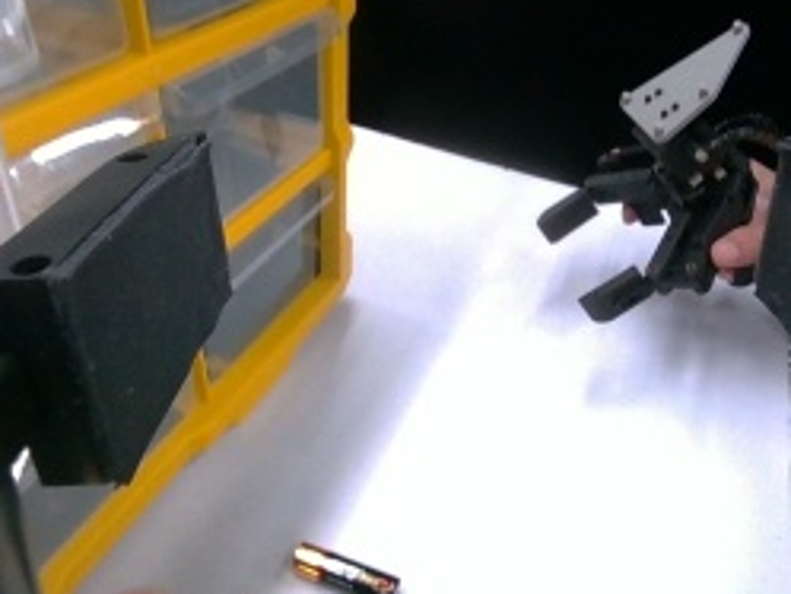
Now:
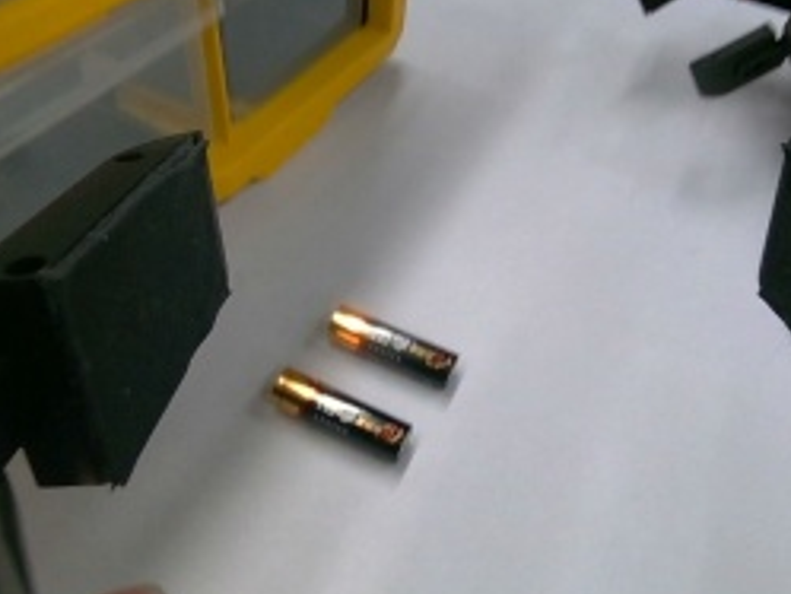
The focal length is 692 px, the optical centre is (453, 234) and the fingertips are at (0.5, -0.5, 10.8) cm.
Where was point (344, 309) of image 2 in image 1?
[306, 545]
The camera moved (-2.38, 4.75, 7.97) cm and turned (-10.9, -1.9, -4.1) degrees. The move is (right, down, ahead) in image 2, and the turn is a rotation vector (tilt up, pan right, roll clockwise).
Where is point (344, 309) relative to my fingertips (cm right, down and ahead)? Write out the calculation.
In image 1: (306, 545)
Lens distortion: small
Without the rotation = (306, 545) rotated by (10.9, 1.9, 4.1) degrees = (322, 387)
Parallax in y = 387 - 309 = 78 px
Pixels from centre = 387 - 234 = 153 px
Depth = (focal length * move down - pixels from centre * move ahead) / parallax = (692 * 4.75 - 153 * 7.97) / 78 = (3287 - 1219.41) / 78 = 2067.59 / 78 = 26.5 cm
Right of the camera = (x - centre x) * depth / focal length = (344 - 453) * 26.5 / 692 = -4.2 cm
Down from the camera = (y - centre y) * depth / focal length = (309 - 234) * 26.5 / 692 = 2.9 cm
Offset = (right, down, depth) - fingertips = (-4.2, 2.9, 26.5) - (0.5, -0.5, 10.8) = (-4.7, 3.4, 15.7) cm
If I closed now, would that point be between the fingertips? no
